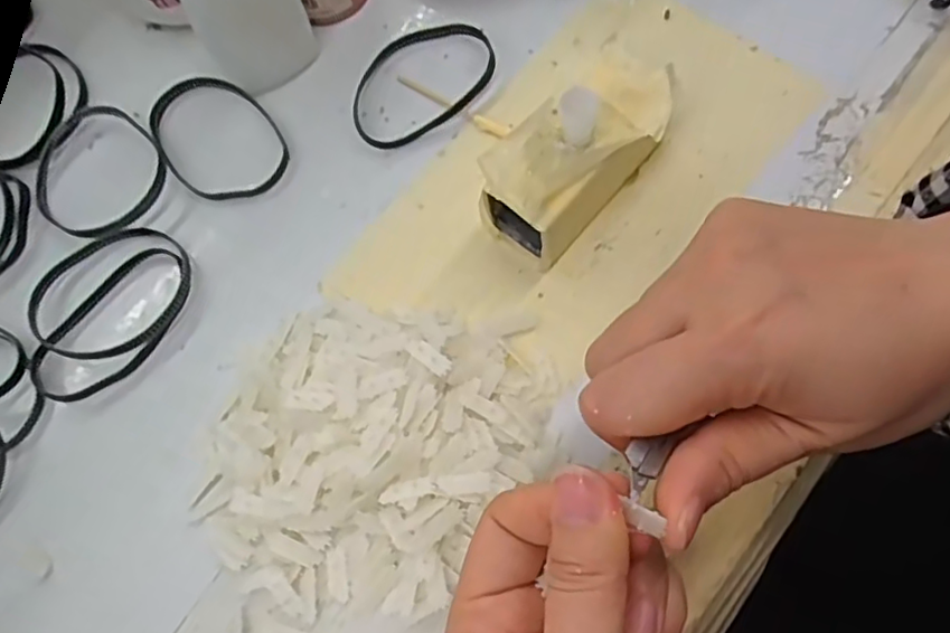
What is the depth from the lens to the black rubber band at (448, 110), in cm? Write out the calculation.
Edge pixels: (353, 123), (489, 40)
Physical span across the view ≈ 7.0 cm
Apparent span = sqrt((489 - 353)^2 + (123 - 40)^2) = 159 px
Focal length ≈ 690 px
Depth = focal length * physical span / apparent span = 690 * 7.0 / 159 = 30.4 cm
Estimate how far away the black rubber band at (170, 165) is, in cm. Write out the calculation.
Edge pixels: (151, 139), (286, 139)
Physical span across the view ≈ 5.8 cm
Apparent span = 286 - 151 = 135 px
Depth = focal length * physical span / apparent span = 690 * 5.8 / 135 = 29.6 cm
